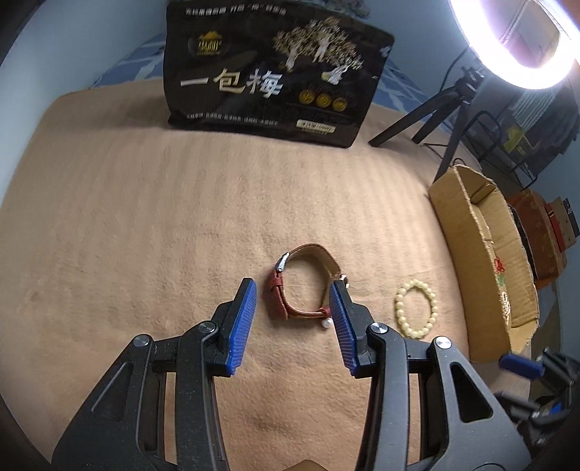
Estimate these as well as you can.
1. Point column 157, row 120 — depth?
I'd say 22.1 cm.
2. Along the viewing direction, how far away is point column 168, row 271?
Looks like 15.3 cm.
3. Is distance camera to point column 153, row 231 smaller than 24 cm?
yes
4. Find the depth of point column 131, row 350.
Estimated at 5.6 cm.
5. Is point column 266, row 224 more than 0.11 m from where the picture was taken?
yes
